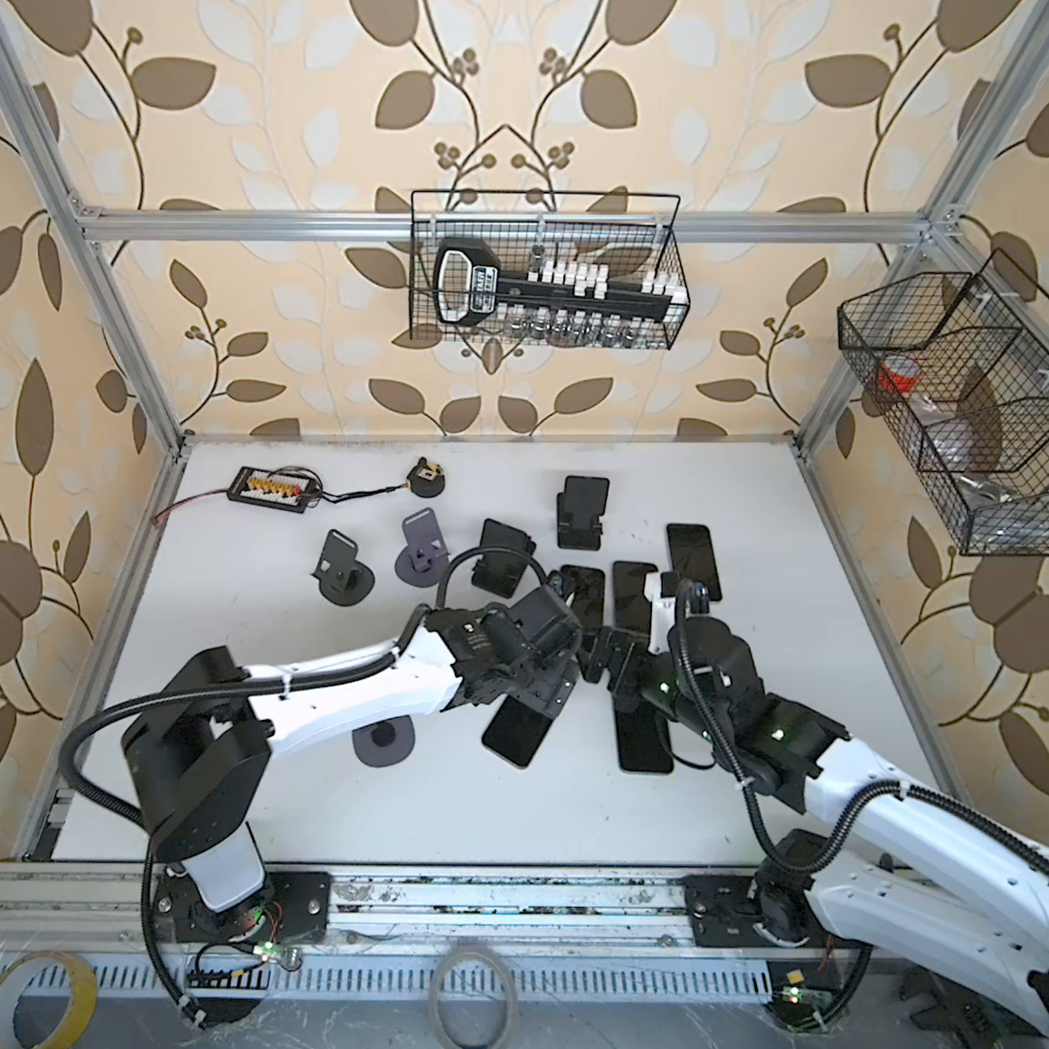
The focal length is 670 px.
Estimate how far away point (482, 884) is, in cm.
77.6
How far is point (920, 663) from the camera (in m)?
0.99
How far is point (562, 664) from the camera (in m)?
0.73
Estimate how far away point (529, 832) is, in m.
0.85
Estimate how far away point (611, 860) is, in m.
0.79
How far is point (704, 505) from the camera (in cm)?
113.2
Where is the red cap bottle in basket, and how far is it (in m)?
(900, 372), 0.895 m
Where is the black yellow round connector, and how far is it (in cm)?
(422, 470), 114.4 cm
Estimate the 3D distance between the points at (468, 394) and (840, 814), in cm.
85.1
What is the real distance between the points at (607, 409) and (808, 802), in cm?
78.7
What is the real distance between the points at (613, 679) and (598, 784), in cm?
21.6
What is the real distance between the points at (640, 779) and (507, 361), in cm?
67.9
